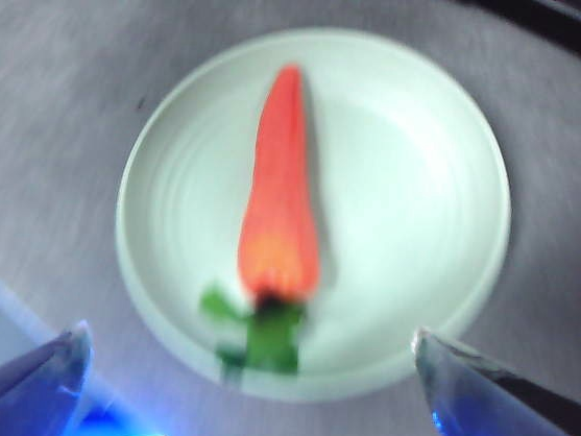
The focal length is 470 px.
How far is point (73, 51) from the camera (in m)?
0.324
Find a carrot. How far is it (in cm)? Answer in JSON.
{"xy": [279, 255], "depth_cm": 22.0}
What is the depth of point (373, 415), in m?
0.237
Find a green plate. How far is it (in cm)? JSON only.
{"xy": [410, 188], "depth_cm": 25.6}
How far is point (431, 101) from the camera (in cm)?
24.9
